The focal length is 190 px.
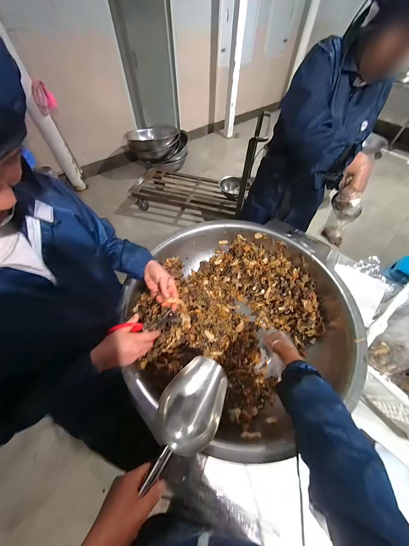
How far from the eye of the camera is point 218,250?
0.895m

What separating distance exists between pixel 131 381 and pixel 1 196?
44.9 cm

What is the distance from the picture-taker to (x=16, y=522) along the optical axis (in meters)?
1.018

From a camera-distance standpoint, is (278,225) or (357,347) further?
(278,225)

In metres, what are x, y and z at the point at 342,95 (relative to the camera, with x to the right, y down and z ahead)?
(0.509, -0.653, 0.698)

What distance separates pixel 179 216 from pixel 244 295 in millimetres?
1962

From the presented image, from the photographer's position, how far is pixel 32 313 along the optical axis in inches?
14.03

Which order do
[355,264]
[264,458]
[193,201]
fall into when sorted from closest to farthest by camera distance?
[264,458] → [355,264] → [193,201]

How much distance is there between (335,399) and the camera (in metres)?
0.365

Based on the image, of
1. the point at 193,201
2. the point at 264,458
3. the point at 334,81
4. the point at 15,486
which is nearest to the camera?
the point at 264,458

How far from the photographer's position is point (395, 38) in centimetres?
56.0

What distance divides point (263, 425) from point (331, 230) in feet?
3.127

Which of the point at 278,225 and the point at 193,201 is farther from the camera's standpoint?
the point at 193,201

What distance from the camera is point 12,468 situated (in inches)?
44.07

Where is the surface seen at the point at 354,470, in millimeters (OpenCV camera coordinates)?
(199, 261, 251)

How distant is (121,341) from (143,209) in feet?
7.671

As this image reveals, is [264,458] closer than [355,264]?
Yes

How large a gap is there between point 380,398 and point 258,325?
425 millimetres

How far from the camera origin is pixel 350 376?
50.0cm

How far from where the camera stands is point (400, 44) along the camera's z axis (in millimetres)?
569

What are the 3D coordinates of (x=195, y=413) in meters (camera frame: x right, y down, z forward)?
(-0.019, 0.306, 0.412)

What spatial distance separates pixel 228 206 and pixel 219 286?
5.220 feet

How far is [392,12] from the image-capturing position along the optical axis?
53.9 centimetres
